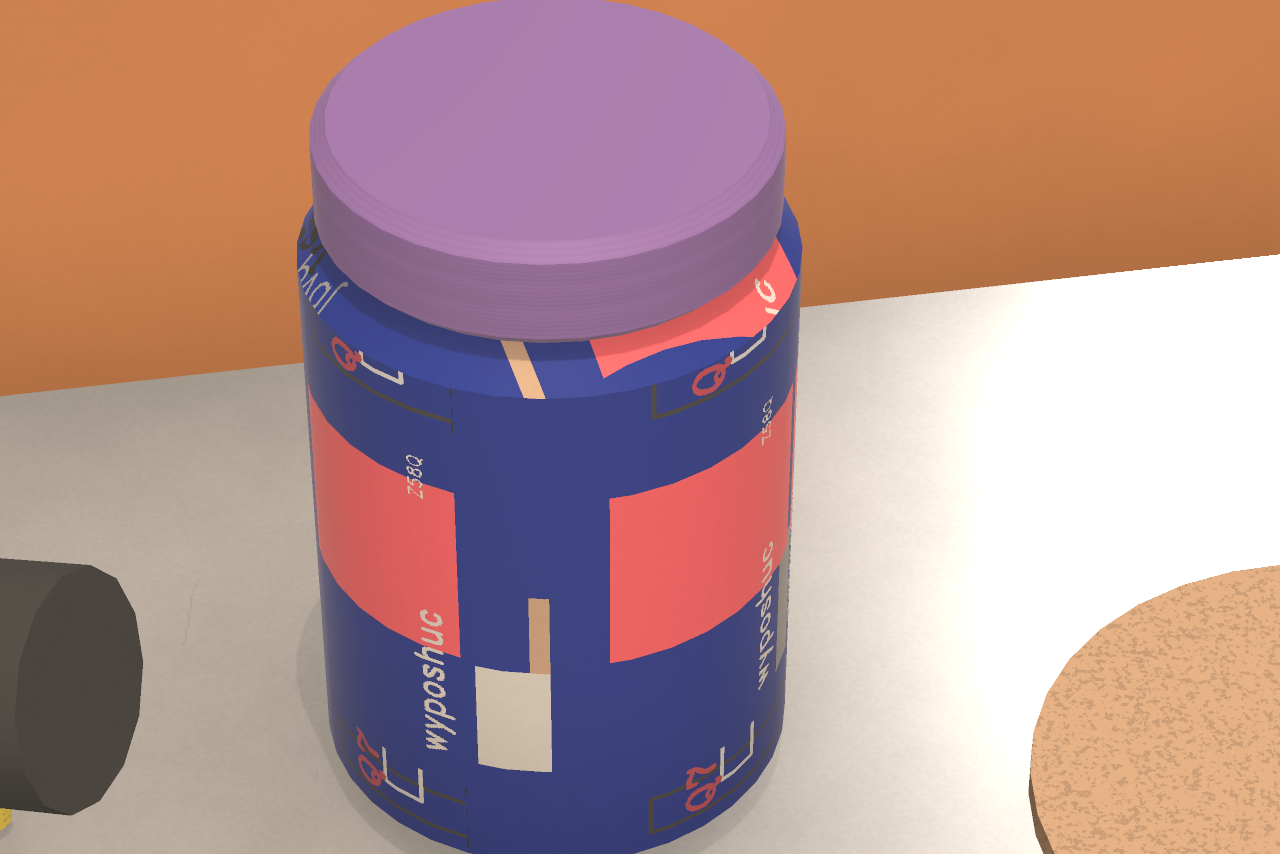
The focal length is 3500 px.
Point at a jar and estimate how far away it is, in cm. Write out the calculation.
Pixel: (551, 423)
Edges: (308, 427), (795, 427)
Size in the image = 795 - 308 = 487 px
Real size ~ 6.3 cm
Depth = focal length * real size / size in the image = 3500 * 6.3 / 487 = 45.3 cm
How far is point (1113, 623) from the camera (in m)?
0.512
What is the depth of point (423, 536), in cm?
44.0
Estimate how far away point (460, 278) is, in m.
0.416
